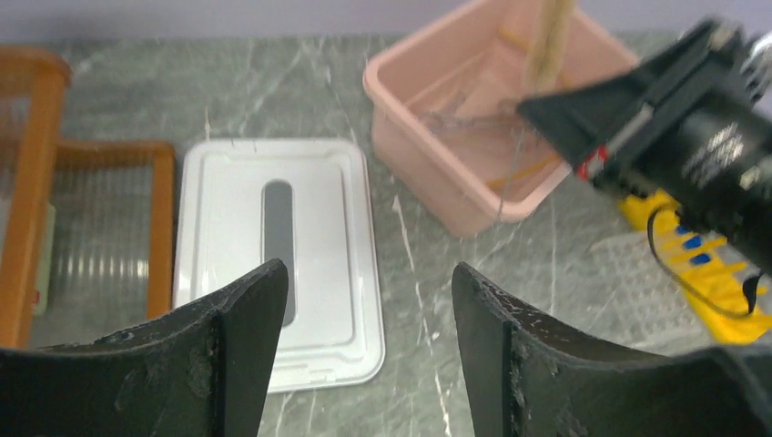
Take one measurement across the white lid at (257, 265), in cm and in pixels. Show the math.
Actual size ≈ 21.2 cm
Endpoints: (176, 273), (374, 254)
Size in pixels = √((374 - 176)² + (273 - 254)²) = 199 px
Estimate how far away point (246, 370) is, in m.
0.104
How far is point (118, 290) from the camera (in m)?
0.405
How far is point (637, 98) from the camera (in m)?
0.228
